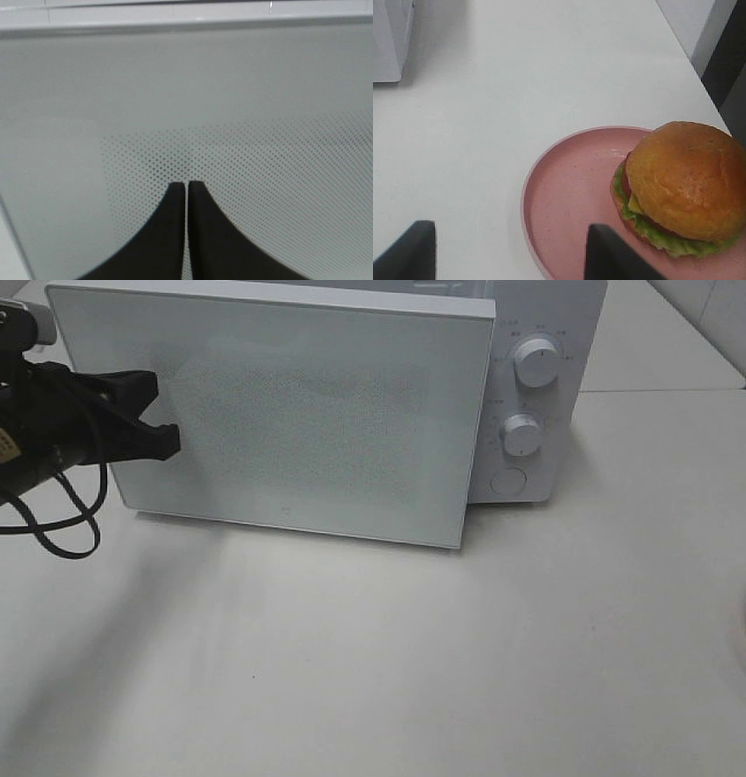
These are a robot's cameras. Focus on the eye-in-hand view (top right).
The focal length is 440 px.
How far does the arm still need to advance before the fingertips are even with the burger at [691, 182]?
Around 19.4 cm to go.

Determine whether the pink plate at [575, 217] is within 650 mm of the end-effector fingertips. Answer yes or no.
yes

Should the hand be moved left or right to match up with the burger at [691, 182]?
Right.

